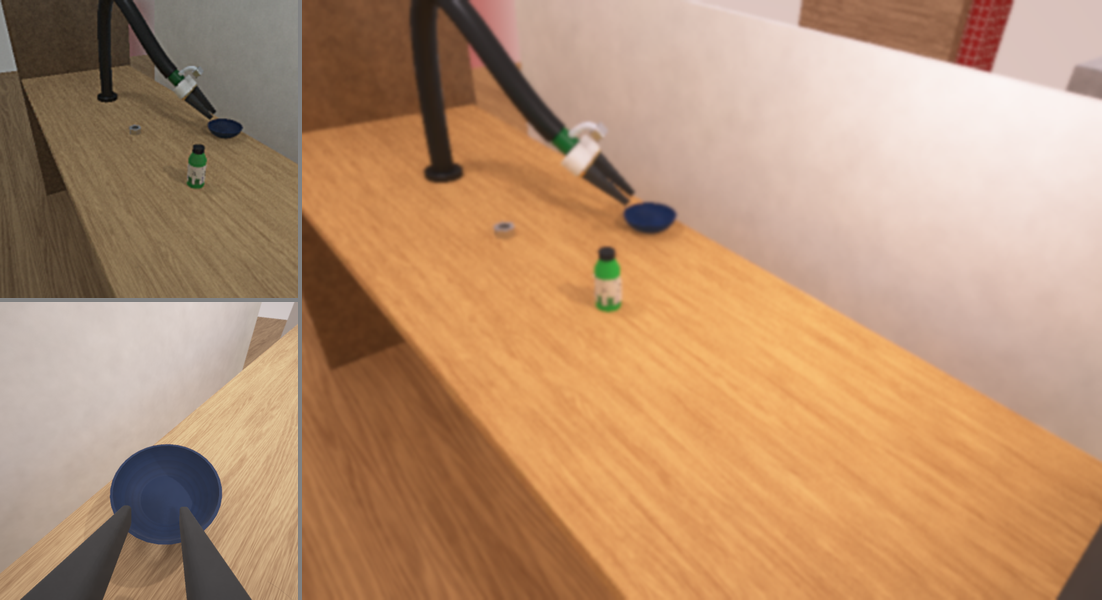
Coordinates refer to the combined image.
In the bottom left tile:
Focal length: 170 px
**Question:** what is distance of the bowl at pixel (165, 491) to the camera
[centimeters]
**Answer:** About 21.3 centimeters

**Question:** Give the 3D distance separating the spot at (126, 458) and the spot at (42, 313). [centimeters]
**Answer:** About 37.8 centimeters

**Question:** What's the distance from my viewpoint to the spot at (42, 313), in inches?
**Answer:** About 10.3 inches

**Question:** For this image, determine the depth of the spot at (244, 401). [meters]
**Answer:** About 0.322 meters

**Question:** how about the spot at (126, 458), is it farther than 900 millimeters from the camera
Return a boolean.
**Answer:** False

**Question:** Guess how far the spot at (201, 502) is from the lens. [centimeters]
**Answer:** About 19.2 centimeters

